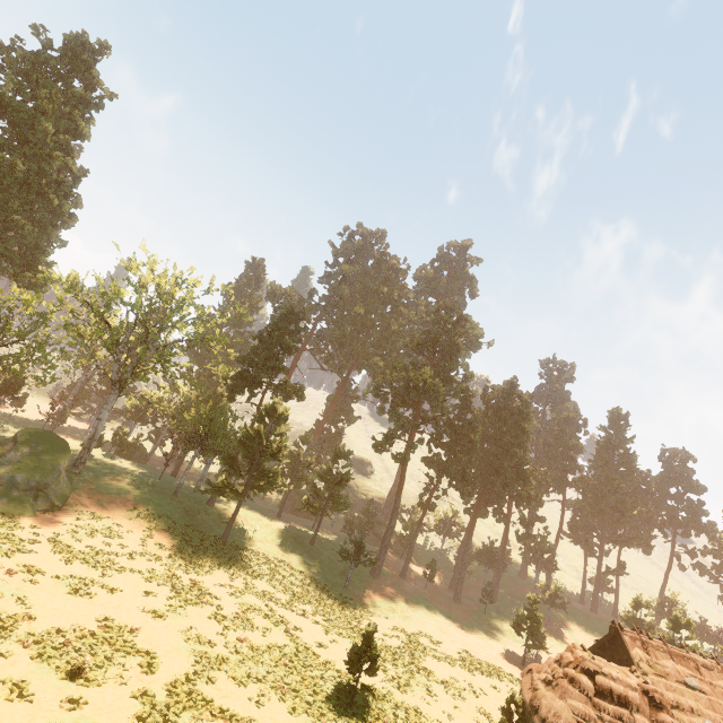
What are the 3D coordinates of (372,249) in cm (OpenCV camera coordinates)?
(215, -2256, 7256)

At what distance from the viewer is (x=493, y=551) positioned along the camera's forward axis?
54781 mm

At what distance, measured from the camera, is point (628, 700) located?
16031 millimetres

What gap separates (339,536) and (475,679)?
27.9 meters

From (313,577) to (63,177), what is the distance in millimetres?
47475

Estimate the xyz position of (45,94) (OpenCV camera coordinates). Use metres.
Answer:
(-31.01, -26.24, 35.50)

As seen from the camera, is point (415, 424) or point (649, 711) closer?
point (649, 711)

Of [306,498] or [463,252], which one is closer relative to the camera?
[306,498]

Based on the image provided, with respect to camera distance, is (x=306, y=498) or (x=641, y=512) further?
(x=641, y=512)

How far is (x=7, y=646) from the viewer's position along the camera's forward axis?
1363cm

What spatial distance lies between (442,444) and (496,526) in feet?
149

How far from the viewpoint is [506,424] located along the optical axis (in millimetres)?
49094

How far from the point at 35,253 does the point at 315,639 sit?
144ft

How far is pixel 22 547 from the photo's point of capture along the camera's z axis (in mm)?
20328

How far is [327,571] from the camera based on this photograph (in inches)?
1447

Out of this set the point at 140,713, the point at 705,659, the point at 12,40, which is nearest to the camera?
the point at 140,713

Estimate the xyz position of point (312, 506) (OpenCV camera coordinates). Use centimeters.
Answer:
(-540, 1594, 3969)

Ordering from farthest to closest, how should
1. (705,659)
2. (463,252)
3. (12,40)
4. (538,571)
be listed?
1. (463,252)
2. (538,571)
3. (12,40)
4. (705,659)

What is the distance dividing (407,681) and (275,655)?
8.60m

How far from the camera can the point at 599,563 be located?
57406mm

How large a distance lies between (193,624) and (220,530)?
16.4 m

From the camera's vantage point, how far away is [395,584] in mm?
41188

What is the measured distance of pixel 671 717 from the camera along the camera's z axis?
1560 centimetres
